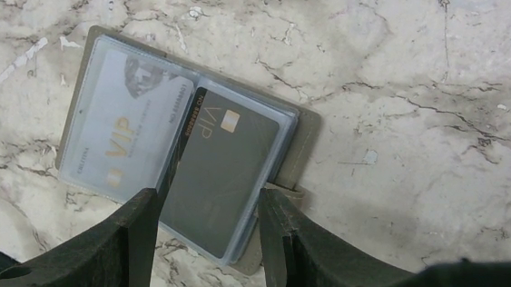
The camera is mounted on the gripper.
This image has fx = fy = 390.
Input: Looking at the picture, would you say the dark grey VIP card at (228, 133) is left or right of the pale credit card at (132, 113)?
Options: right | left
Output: right
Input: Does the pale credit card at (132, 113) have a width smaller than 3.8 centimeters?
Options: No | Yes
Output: No
